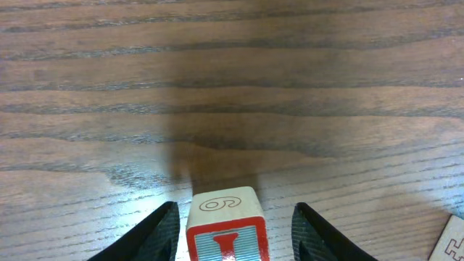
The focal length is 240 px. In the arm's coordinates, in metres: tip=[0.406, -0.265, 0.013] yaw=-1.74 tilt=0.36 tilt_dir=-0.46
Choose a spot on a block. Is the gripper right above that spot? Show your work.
Block: at (226, 223)
Going straight down, the gripper lands at: (231, 214)
Gap right in the image ~ -0.003 m
Gap up in the image ~ 0.002 m
Image right, in the arm's axes = (cos(yaw), sin(yaw)) = (cos(-1.74), sin(-1.74)) = (-0.168, -0.986)
Image up, in the arm's axes = (-sin(yaw), cos(yaw)) = (0.986, -0.168)
Move = gap right * image right + gap up * image up = -0.003 * (-0.168, -0.986) + 0.002 * (0.986, -0.168) = (0.002, 0.003) m
Goal = tip + move = (0.406, -0.265) + (0.002, 0.003) = (0.408, -0.262) m
Length of the move = sqrt(0.002**2 + 0.003**2) = 0.004 m
Lined up (within 0.02 m)? 0.004 < 0.02, so yes
